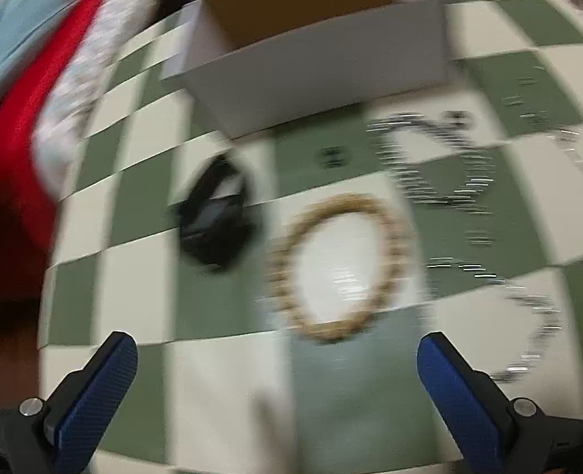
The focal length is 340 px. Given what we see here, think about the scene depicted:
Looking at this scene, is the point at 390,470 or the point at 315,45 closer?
the point at 390,470

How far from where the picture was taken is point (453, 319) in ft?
0.47

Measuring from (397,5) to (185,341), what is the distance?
0.22 meters

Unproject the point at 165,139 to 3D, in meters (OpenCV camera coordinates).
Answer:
(-0.104, -0.081, 0.263)

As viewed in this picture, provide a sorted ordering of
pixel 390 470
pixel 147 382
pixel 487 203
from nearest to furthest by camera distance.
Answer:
pixel 390 470
pixel 487 203
pixel 147 382

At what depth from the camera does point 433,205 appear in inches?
6.53

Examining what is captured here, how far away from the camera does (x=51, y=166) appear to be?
35.0 centimetres

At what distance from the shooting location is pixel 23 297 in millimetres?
589

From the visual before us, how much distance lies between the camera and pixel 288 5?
0.24 metres

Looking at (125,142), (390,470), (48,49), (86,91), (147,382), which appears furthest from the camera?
(48,49)

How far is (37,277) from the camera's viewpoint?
1.708 ft

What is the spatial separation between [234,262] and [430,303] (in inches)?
4.25

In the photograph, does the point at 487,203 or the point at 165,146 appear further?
the point at 165,146

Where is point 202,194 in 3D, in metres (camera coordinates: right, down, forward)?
(-0.055, -0.027, 0.206)

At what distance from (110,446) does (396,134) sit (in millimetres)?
267

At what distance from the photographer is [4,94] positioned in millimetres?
445

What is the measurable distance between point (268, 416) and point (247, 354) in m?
0.04

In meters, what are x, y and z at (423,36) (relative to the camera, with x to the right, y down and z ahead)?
(0.075, -0.112, 0.158)

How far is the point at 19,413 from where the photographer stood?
5.5cm

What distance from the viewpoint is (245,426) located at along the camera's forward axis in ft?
0.50

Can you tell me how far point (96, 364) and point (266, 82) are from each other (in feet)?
0.56

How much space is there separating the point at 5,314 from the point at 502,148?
1486 mm

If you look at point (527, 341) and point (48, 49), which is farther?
point (48, 49)
